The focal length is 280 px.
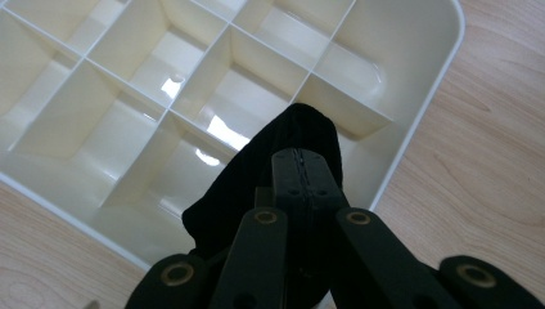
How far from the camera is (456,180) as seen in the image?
21.3cm

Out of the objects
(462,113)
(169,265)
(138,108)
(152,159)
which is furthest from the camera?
(462,113)

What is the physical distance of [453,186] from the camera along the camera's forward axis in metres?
0.21

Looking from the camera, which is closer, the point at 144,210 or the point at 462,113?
the point at 144,210

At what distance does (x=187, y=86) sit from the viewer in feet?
0.54

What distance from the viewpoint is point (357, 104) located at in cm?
16.8

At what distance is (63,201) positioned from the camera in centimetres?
12.9

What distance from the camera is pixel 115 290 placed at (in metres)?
0.19

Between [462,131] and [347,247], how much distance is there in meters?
0.21

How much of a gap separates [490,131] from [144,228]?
0.862 feet

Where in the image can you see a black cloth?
[266, 174]

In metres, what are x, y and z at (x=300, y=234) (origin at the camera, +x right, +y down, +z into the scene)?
(0.008, 0.023, 0.081)

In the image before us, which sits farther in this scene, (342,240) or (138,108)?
(138,108)

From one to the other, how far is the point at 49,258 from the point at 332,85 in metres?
0.22

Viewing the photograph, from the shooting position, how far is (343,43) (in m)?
0.22

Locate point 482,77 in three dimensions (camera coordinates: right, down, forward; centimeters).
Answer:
(17.4, -6.3, 22.9)

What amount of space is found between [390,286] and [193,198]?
16.5cm

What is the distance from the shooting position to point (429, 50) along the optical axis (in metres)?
0.17
